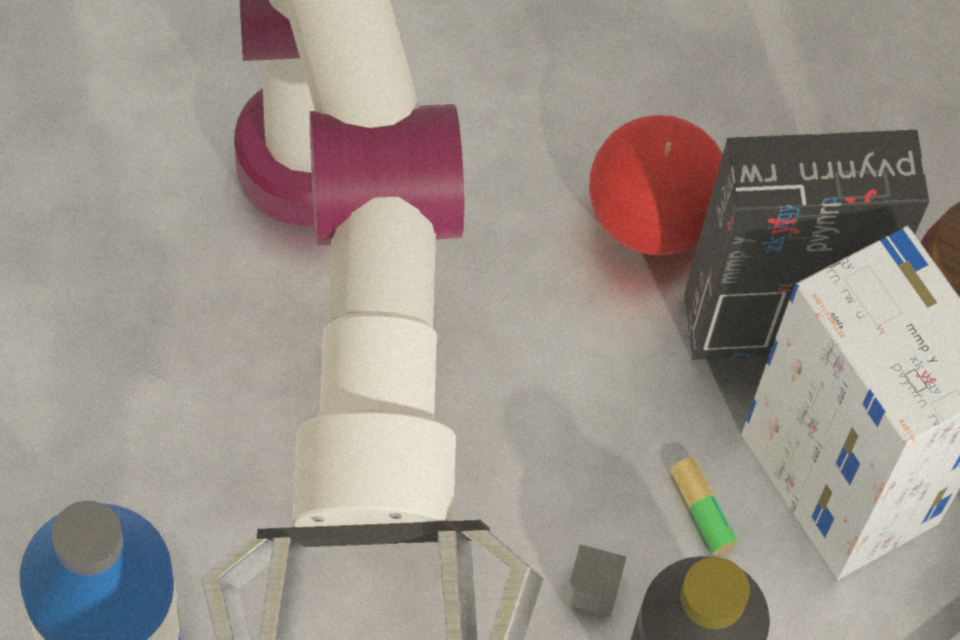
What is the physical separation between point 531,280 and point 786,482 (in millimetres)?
176

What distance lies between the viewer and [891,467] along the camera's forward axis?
122.8cm

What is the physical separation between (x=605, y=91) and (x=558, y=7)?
0.193 ft

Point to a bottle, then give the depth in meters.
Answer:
(703, 603), 1.215 meters

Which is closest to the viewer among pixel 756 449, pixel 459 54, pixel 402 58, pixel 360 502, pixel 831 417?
pixel 360 502

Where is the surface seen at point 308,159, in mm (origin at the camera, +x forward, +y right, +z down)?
(1394, -89, -83)

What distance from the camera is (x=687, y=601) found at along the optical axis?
3.986ft

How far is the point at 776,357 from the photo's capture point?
4.253 ft

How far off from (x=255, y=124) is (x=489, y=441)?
0.685 ft

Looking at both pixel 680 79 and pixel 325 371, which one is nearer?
pixel 325 371

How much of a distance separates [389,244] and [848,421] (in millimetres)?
246

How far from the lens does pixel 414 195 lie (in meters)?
1.157

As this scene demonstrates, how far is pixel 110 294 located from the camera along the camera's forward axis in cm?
140.9

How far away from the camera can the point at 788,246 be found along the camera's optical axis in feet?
4.252

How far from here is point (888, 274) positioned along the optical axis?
1236 millimetres

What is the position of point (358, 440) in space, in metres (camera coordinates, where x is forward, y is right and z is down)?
(1.113, -0.050, 0.050)

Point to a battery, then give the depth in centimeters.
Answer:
(704, 506), 136.1 centimeters

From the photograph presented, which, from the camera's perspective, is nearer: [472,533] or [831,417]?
[472,533]

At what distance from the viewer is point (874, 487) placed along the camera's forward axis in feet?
4.129
